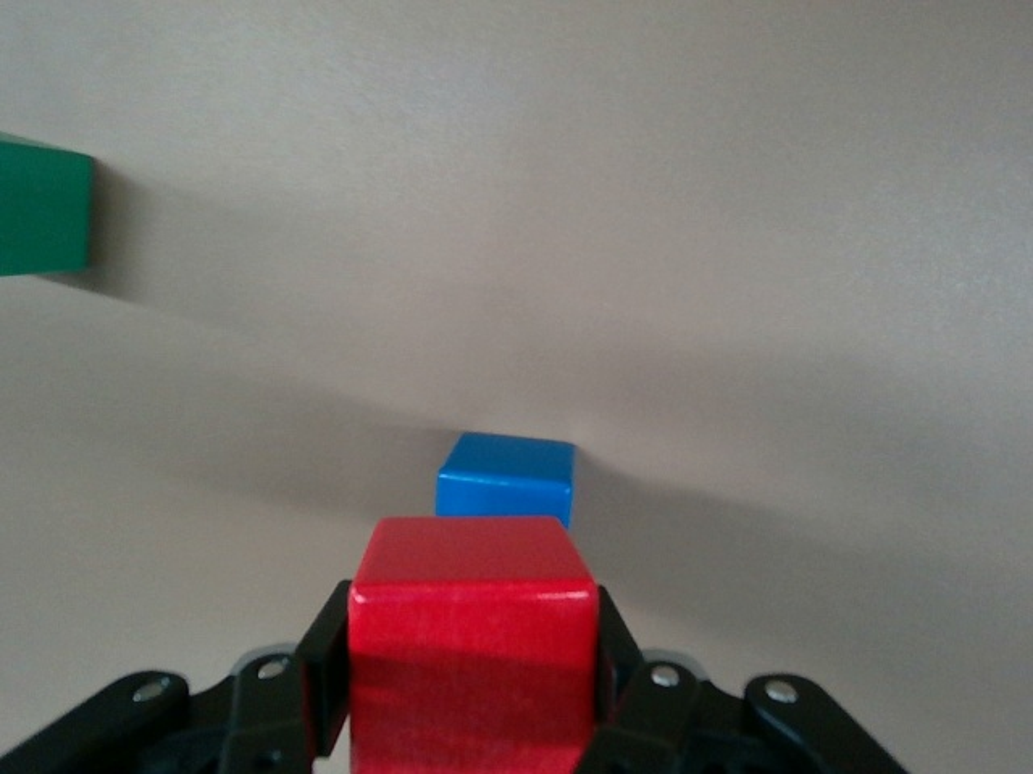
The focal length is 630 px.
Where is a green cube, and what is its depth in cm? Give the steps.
Position in the image: (44, 181)
Edge pixels: (46, 147), (46, 271)
Size in the image = 271 - 147 = 124 px
Real size ~ 4.8 cm
Distance = focal length * real size / size in the image = 630 * 4.8 / 124 = 24.4 cm
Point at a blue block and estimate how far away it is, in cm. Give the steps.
Position in the image: (493, 474)
Edge pixels: (440, 472), (572, 484)
Size in the image = sqrt((572 - 440)**2 + (484 - 472)**2) = 133 px
Real size ~ 4.8 cm
Distance = focal length * real size / size in the image = 630 * 4.8 / 133 = 22.7 cm
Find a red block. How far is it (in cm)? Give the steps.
Position in the image: (472, 611)
Edge pixels: (349, 645), (594, 645)
Size in the image = 594 - 349 = 245 px
Real size ~ 5.1 cm
Distance = focal length * real size / size in the image = 630 * 5.1 / 245 = 13.1 cm
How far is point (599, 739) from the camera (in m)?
0.09
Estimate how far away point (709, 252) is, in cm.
24.4
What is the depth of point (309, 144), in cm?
24.9
